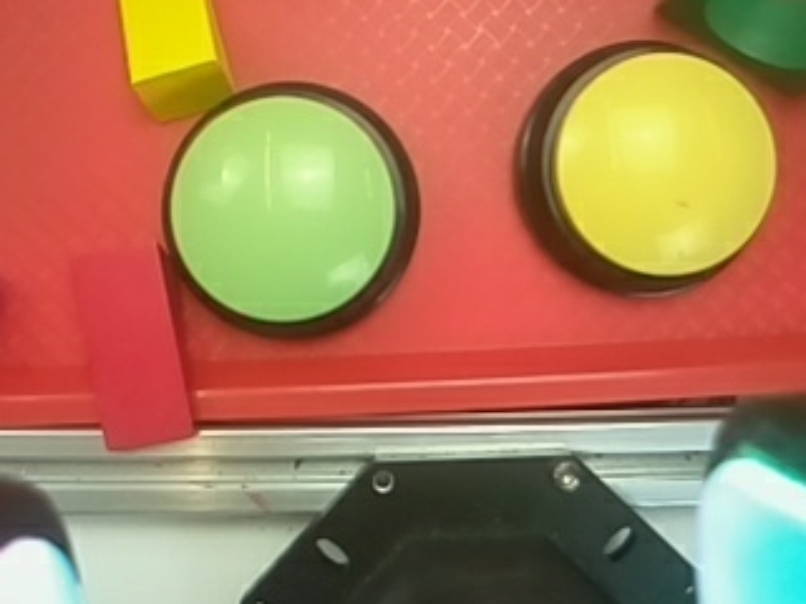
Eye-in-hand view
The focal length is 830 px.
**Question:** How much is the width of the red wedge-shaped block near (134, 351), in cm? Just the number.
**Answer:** 3.1

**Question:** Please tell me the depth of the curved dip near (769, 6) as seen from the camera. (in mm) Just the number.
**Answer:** 278

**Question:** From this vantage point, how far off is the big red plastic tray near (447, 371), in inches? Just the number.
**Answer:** 11.2

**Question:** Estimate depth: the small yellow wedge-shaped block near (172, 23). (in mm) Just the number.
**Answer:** 273

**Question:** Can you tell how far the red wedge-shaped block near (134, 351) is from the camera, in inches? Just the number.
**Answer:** 10.5

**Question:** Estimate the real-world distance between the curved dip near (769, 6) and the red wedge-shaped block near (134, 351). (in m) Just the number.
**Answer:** 0.240

